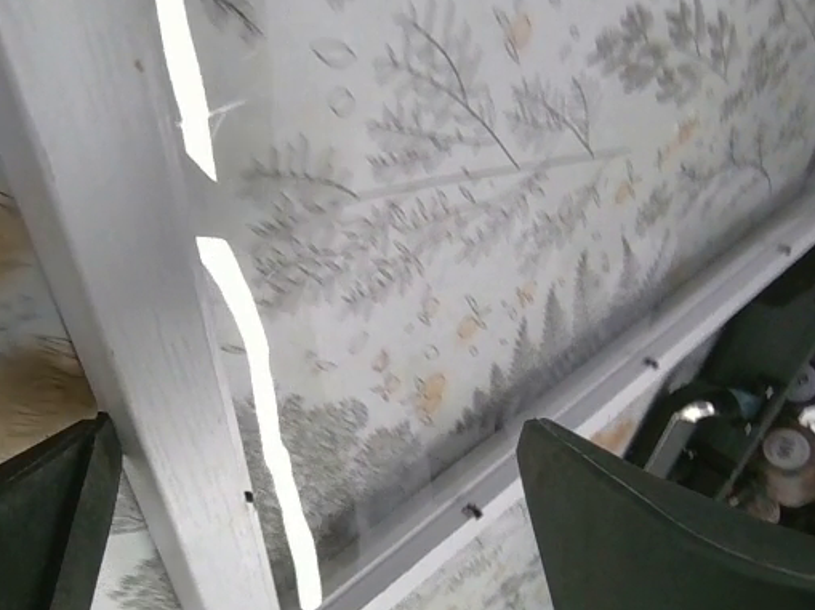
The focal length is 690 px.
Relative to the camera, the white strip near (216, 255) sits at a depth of 0.154 m.
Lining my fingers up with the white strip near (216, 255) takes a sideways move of 0.024 m to the left.
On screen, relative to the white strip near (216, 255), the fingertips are lower.
